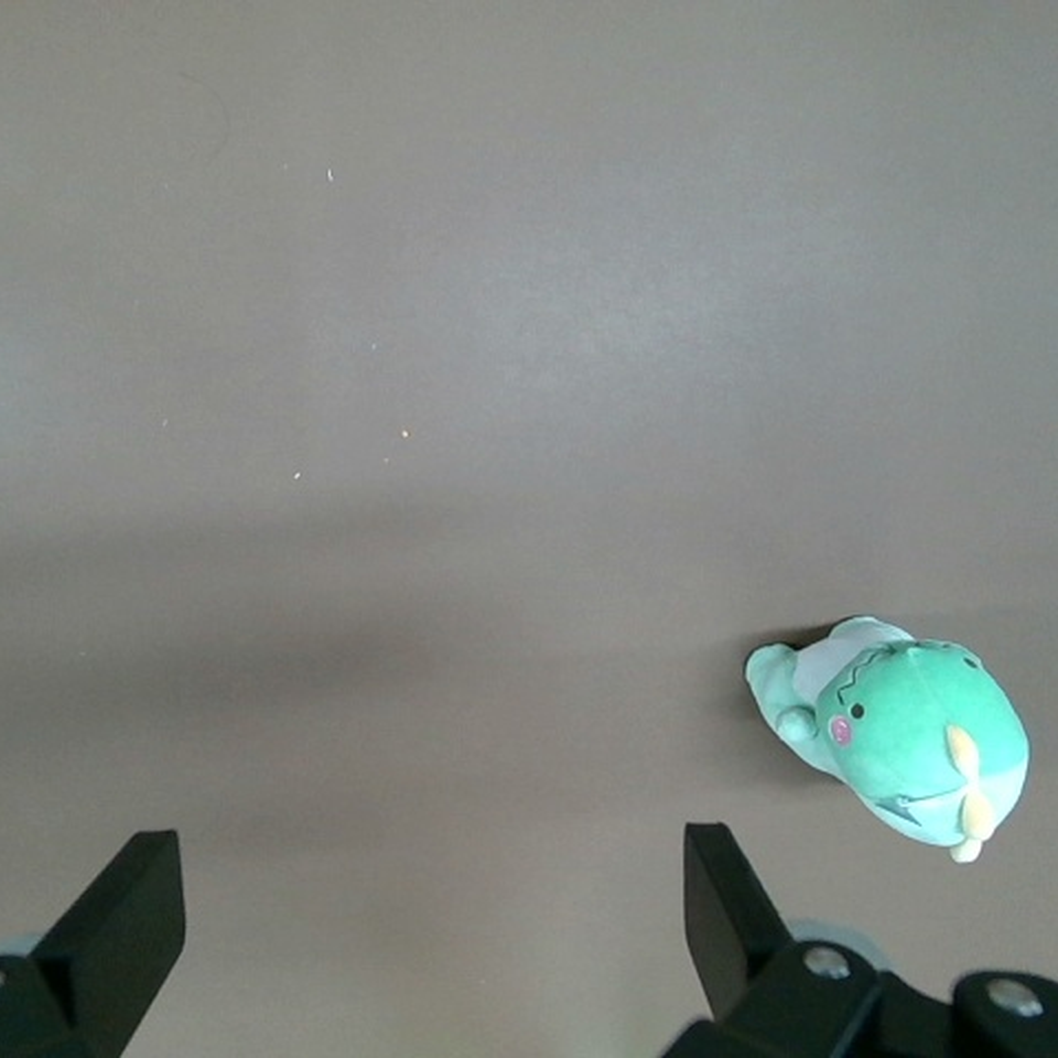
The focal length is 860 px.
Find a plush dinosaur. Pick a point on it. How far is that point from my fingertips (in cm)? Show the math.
Where the fingertips would meet: at (434, 843), depth ≈ 16.4 cm
Plush dinosaur: at (898, 715), depth ≈ 44.5 cm
Ahead = object depth - fingertip depth = 44.5 - 16.4 = 28.1 cm
Right of the fingertips ≈ 22.5 cm
Down from the fingertips ≈ 3.6 cm
Straight-line distance = sqrt(ahead^2 + right^2 + down^2) = sqrt(28.1^2 + 22.5^2 + 3.6^2) = 36.2 cm
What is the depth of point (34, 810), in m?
0.630
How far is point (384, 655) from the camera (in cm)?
61.3
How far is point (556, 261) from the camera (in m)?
0.571
